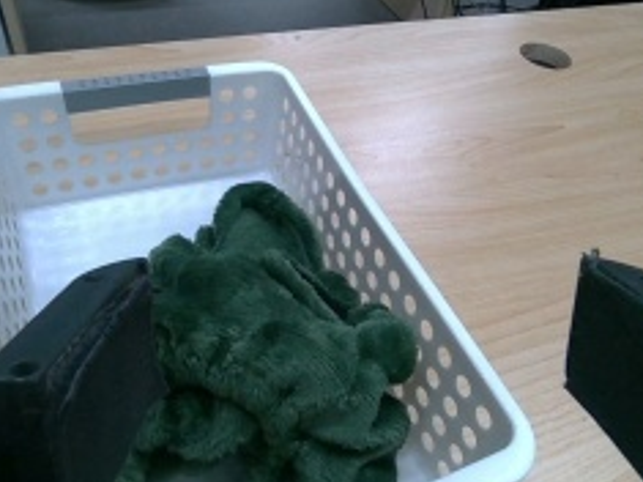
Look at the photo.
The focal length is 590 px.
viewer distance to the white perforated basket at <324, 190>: 0.311 m
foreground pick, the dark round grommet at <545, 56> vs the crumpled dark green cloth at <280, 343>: the crumpled dark green cloth
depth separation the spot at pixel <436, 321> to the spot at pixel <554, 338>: 0.092 m
